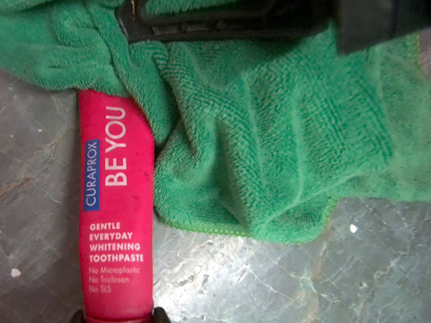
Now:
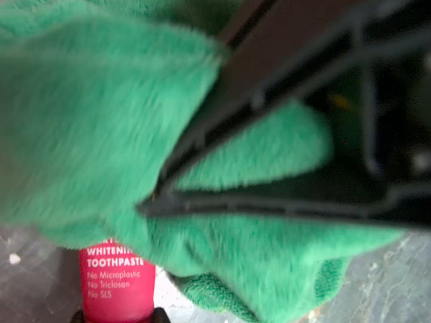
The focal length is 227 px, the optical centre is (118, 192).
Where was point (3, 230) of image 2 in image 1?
[6, 245]
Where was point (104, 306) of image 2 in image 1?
moved
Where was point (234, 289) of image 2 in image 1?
moved
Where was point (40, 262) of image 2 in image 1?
[39, 276]
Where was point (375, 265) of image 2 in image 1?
[364, 284]
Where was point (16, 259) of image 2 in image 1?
[17, 273]
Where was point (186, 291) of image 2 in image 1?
moved
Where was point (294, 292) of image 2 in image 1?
moved
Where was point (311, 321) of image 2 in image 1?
out of view
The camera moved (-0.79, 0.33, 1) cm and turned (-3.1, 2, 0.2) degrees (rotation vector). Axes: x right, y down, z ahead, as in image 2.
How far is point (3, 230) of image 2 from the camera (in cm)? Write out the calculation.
Match in image 1: (6, 245)
Lens distortion: small
Without the rotation = (6, 245) rotated by (3.1, -2, -0.2) degrees = (-3, 233)
Disparity in x = -3 - 3 = -6 px, too small to triangulate
Depth: about 10.5 cm
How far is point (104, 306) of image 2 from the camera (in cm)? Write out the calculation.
Match in image 1: it moved, so can't triangulate
Depth: about 8.2 cm
